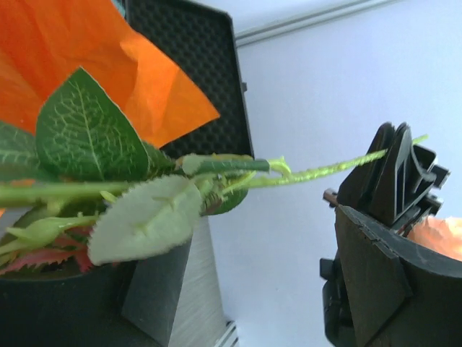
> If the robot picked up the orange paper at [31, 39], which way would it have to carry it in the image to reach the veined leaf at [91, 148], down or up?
down
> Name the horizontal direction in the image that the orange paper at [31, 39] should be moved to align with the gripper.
right
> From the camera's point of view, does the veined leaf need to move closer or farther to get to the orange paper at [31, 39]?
farther
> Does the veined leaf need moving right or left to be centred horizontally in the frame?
right
